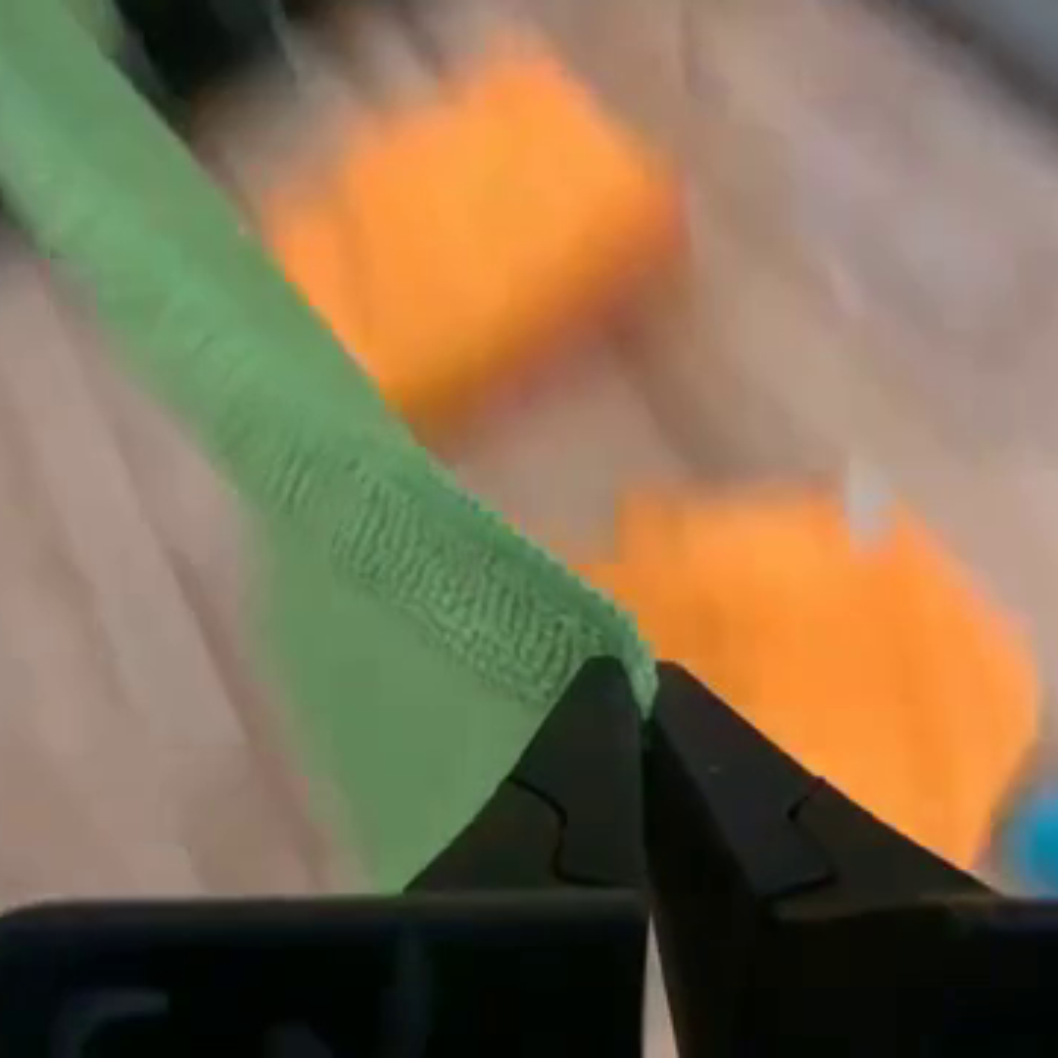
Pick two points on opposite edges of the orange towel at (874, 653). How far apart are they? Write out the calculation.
True size ≈ 18.1 cm
Edge pixels: (677, 500), (1018, 765)
Size in the image = √((1018 - 677)² + (765 - 500)²) = 432 px
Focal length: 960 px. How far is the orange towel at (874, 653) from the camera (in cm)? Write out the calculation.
Distance from the camera = focal length · true size / size in the image = 960 · 18.1 / 432 = 40.2 cm
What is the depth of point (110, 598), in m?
0.51
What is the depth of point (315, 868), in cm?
43.1
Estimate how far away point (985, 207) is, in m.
0.51
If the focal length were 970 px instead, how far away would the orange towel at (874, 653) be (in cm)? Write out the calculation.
Distance from the camera = focal length · true size / size in the image = 970 · 18.1 / 432 = 40.6 cm
